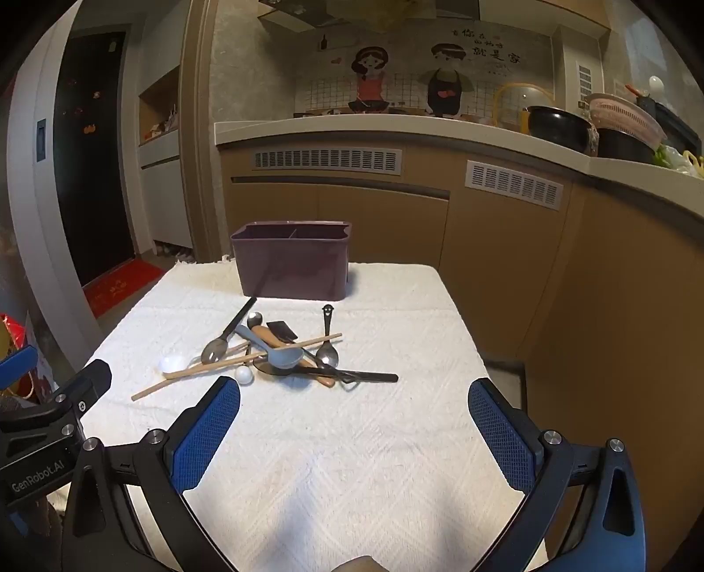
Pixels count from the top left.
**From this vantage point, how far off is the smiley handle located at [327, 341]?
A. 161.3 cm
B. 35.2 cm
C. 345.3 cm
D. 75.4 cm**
B

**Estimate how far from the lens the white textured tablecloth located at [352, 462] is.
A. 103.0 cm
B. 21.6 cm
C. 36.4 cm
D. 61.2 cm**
B

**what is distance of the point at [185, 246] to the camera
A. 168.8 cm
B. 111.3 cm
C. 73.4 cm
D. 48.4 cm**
A

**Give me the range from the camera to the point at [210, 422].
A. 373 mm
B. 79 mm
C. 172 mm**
B

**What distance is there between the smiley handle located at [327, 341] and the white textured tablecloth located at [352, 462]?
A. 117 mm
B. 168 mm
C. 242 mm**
B

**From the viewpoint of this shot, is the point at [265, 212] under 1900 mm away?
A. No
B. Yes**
B

